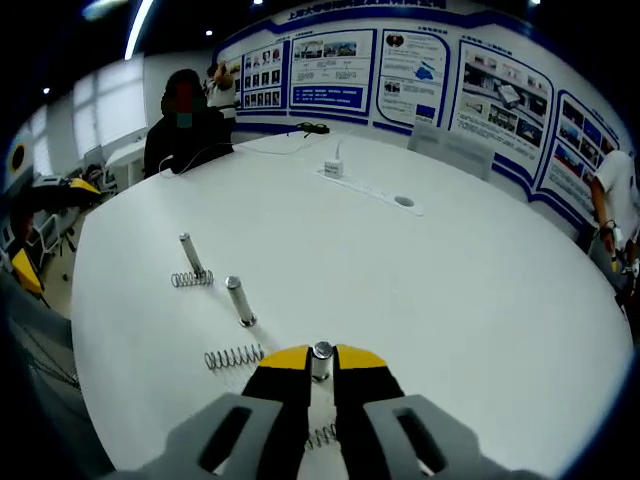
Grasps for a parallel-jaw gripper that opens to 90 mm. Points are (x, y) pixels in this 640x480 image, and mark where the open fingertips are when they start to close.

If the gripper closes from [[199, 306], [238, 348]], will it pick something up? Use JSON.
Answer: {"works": false, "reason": "misses"}

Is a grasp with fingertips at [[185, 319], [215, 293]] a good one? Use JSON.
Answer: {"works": false, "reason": "misses"}

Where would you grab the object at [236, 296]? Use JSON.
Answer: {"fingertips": [[220, 310], [264, 302]]}

